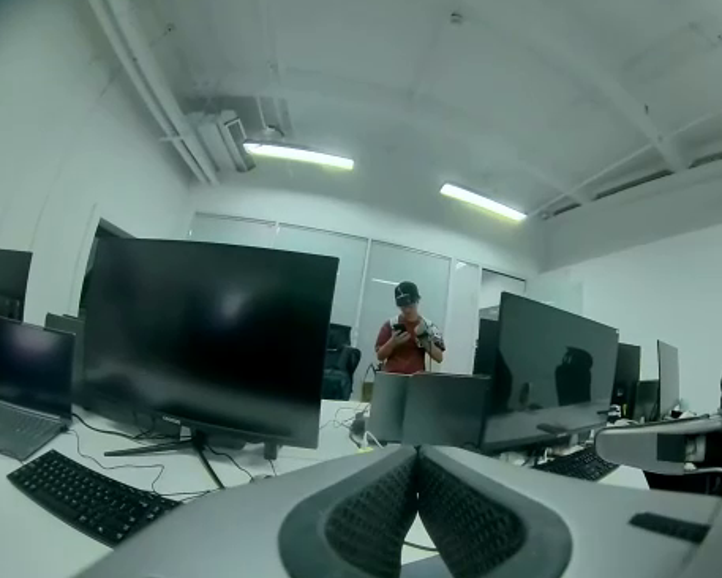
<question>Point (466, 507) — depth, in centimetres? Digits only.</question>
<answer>5.5</answer>
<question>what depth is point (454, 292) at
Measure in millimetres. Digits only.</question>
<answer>3489</answer>
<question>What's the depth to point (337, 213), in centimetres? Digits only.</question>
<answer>359.9</answer>
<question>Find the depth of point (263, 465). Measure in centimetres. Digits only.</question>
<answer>46.9</answer>
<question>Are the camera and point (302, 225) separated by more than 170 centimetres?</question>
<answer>Yes</answer>
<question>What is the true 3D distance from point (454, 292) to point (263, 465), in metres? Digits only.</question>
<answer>3.467</answer>
